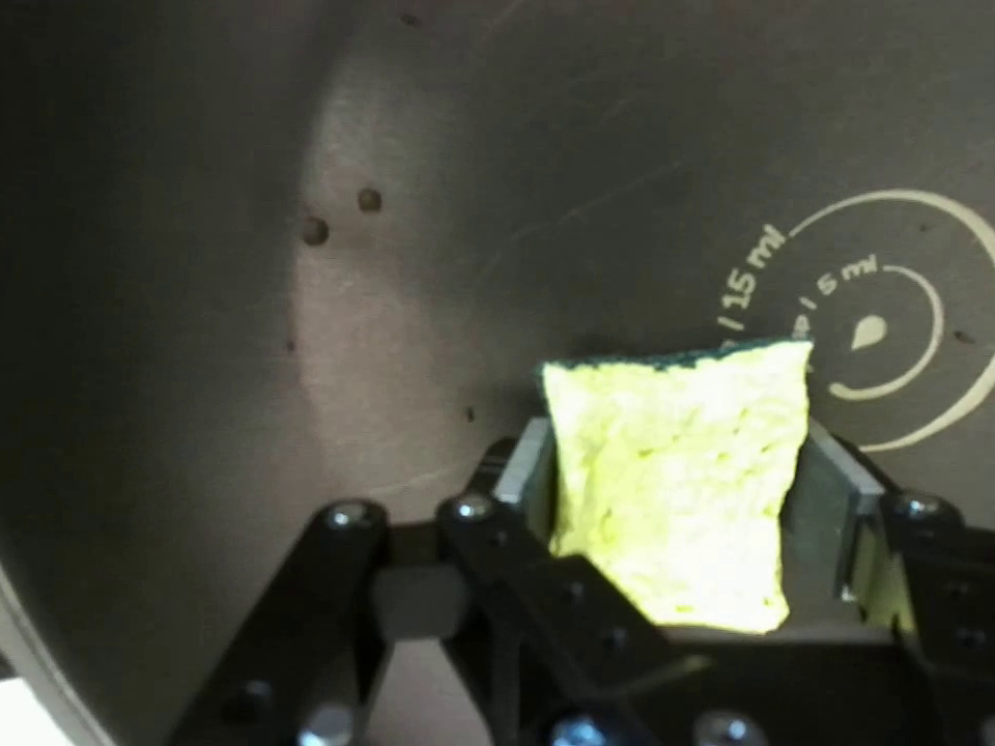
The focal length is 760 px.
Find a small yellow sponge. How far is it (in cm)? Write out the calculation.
Location: (685, 496)
Opposite edges: (558, 499), (791, 485)
Size in pixels = sqrt((791 - 558)**2 + (499 - 485)**2) = 233 px
Actual size ~ 4.6 cm
Distance = focal length * actual size / size in pixels = 760 * 4.6 / 233 = 15.0 cm
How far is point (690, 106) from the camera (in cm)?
14.2
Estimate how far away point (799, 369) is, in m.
0.147
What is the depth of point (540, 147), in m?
0.145
